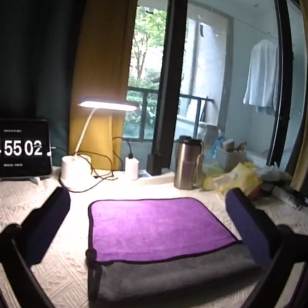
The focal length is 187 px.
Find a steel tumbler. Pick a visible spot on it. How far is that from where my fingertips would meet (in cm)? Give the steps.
Where the fingertips would meet: pixel (145, 186), depth ≈ 13.1 cm
Steel tumbler: pixel (187, 164), depth ≈ 54.8 cm
Ahead = object depth − fingertip depth = 54.8 − 13.1 = 41.7 cm
Right of the fingertips ≈ 12.5 cm
Down from the fingertips ≈ 4.6 cm
Distance = √(ahead² + right² + down²) = √(41.7² + 12.5² + 4.6²) = 43.8 cm
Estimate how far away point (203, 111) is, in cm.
257.6
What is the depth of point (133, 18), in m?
0.484
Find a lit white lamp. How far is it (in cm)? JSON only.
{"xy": [76, 167], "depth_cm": 51.0}
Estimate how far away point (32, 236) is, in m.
0.063
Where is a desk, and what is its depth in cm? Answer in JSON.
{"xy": [5, 214], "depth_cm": 29.3}
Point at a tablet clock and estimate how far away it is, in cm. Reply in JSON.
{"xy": [14, 148], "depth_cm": 45.1}
